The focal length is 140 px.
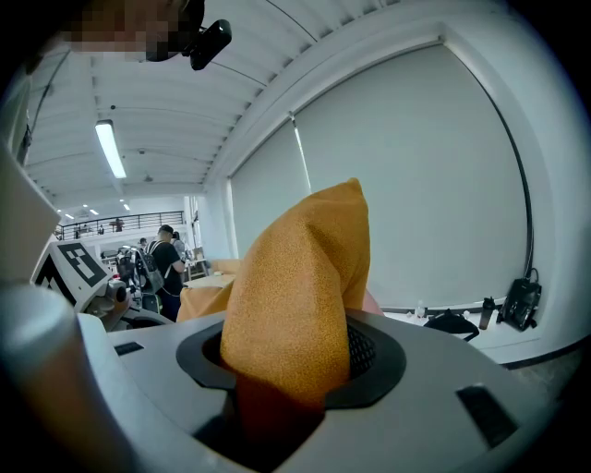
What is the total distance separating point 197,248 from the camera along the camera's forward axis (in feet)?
11.618

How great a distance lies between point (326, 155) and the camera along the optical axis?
44.14 inches

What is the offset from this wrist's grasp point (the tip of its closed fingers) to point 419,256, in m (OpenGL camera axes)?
(0.864, -0.081, -0.650)

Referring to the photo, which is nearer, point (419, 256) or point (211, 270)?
point (419, 256)

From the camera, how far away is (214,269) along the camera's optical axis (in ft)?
8.967

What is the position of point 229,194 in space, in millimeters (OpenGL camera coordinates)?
(-1178, 776, -2375)

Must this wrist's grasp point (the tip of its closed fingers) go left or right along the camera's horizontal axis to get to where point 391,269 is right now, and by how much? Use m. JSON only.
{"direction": "right", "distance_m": 0.732}

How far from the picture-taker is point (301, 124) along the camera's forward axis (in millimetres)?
1230

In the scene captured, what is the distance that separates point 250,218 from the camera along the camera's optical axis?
2006 mm

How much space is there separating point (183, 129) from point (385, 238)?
2.653 m

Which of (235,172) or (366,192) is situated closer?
(366,192)

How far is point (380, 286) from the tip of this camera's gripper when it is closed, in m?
1.146

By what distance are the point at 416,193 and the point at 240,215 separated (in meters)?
2.241

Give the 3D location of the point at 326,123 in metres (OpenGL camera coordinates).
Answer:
(0.300, 1.040, -1.057)

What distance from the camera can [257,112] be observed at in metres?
1.284

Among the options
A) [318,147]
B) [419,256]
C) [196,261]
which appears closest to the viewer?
[419,256]

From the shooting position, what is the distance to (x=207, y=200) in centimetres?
281.7

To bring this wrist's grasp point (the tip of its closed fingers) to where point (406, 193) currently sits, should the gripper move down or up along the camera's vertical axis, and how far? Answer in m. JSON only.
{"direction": "up", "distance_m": 0.344}

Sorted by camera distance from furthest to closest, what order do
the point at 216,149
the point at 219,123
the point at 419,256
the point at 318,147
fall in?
the point at 216,149, the point at 219,123, the point at 318,147, the point at 419,256

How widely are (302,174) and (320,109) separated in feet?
2.232

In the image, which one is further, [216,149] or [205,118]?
[216,149]

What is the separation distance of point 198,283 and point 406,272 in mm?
2518

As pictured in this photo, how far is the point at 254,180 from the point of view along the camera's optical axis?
1.855m

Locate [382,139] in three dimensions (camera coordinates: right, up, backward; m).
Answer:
(0.647, 0.710, -0.791)

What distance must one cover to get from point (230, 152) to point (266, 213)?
1.168m

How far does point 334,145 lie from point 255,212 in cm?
131.9

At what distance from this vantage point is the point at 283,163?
57.29 inches
